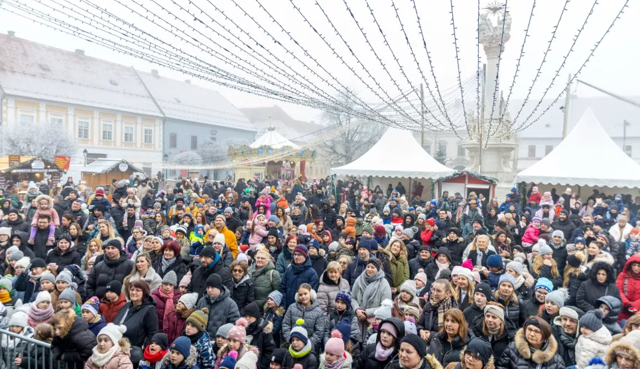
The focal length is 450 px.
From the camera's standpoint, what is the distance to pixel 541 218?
10159 millimetres

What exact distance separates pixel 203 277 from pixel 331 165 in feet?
149

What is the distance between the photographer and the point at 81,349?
4.15 meters

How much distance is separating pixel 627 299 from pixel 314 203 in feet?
28.6

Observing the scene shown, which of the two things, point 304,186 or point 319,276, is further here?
point 304,186

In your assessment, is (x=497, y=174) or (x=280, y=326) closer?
(x=280, y=326)

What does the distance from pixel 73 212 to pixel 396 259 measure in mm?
6402

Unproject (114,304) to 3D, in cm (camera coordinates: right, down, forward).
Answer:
(-225, 131, 492)

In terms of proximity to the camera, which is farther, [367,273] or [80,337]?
[367,273]

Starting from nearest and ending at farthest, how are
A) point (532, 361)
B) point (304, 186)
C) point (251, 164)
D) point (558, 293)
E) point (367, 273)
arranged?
point (532, 361) → point (558, 293) → point (367, 273) → point (304, 186) → point (251, 164)

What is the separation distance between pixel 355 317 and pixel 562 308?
207 cm

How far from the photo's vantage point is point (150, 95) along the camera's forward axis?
4368 cm

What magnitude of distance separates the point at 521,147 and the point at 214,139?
3690 centimetres

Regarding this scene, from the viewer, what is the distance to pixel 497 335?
13.8 feet

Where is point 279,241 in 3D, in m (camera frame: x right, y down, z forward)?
(-0.65, 0.92, 7.22)

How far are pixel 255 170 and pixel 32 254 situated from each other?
947 inches

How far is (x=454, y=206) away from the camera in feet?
42.9

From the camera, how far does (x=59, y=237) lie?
24.2ft

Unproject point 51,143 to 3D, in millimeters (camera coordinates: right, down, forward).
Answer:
(-17085, -2593, 28536)

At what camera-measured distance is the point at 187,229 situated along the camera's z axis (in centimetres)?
826

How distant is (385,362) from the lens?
4015mm

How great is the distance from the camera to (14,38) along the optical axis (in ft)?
118

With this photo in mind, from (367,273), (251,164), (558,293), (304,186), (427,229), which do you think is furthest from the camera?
(251,164)
